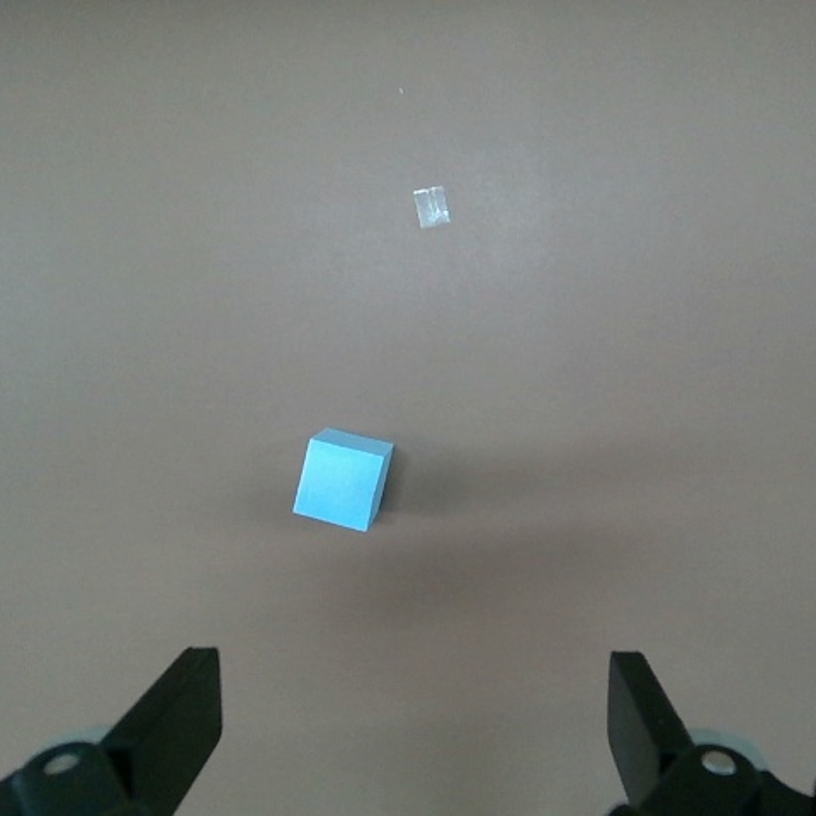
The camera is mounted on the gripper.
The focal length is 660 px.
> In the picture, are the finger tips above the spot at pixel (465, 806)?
Yes.
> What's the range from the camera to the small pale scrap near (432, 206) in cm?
52.8 centimetres or so.
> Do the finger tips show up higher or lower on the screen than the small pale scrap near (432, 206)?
The finger tips are lower in the image.
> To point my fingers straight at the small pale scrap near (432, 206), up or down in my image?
It has to go up to point at the small pale scrap near (432, 206).
